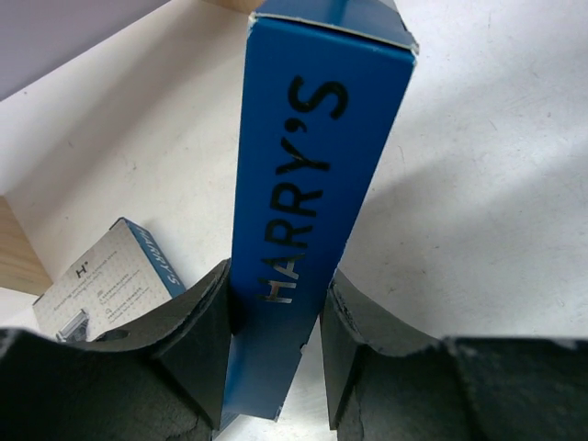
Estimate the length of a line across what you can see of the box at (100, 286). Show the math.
Actual span ≈ 11.5 cm
Opposite edges: (39, 326), (160, 249)
Apparent span = sqrt((160 - 39)^2 + (326 - 249)^2) = 143 px
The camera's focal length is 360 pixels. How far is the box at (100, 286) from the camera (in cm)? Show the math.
Depth = focal length * actual span / apparent span = 360 * 11.5 / 143 = 29.0 cm
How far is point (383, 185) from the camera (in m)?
0.277
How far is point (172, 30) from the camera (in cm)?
48.0
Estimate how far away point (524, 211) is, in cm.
23.3
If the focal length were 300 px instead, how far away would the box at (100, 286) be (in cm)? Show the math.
Depth = focal length * actual span / apparent span = 300 * 11.5 / 143 = 24.1 cm
